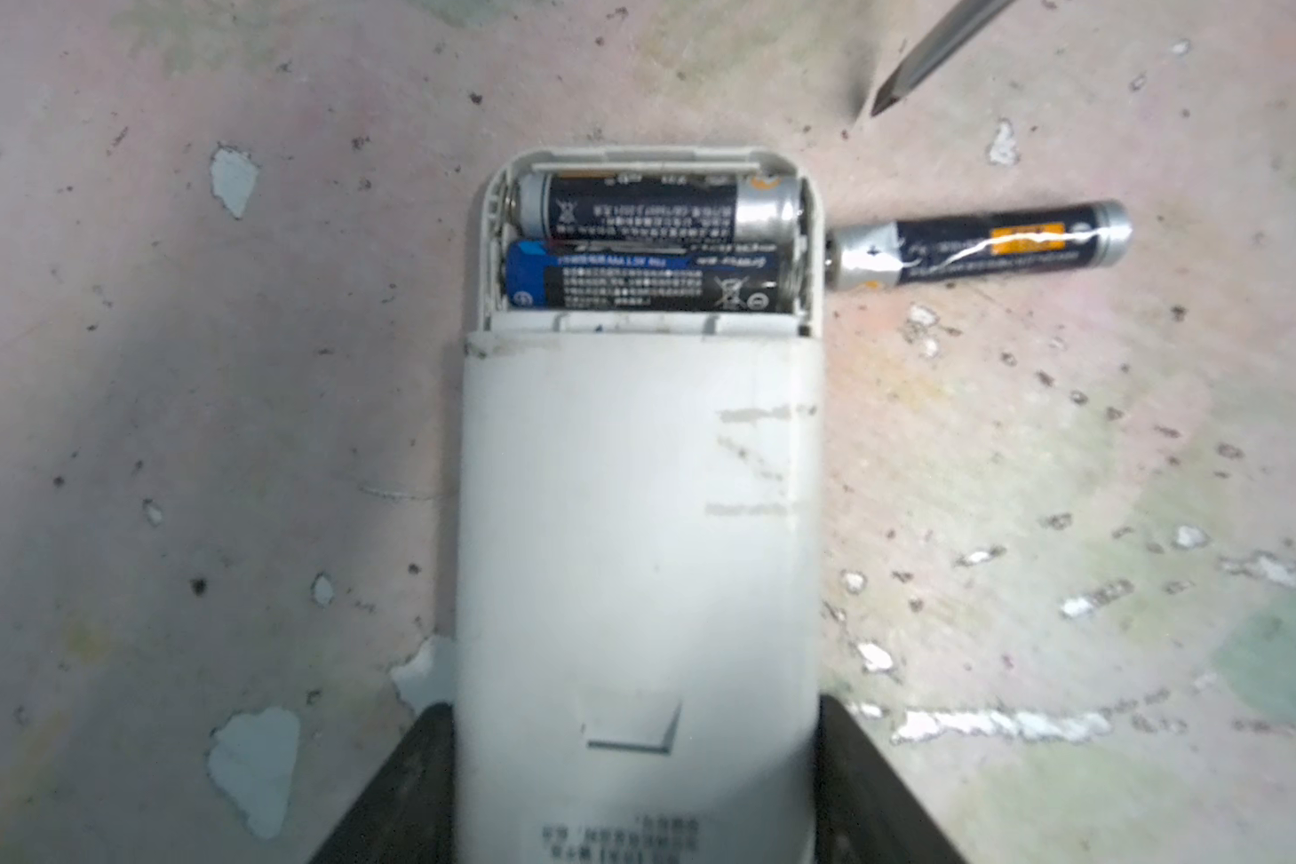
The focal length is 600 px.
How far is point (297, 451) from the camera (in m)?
0.11
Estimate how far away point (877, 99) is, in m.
0.10
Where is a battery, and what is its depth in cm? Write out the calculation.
Pixel: (1067, 236)
Opposite edges: (827, 260), (1131, 230)
Size in pixels = sqrt((1131 - 827)^2 + (260 - 230)^2) = 305 px
True size ≈ 4.6 cm
Distance = focal length * true size / size in pixels = 600 * 4.6 / 305 = 9.0 cm
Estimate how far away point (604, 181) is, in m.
0.09
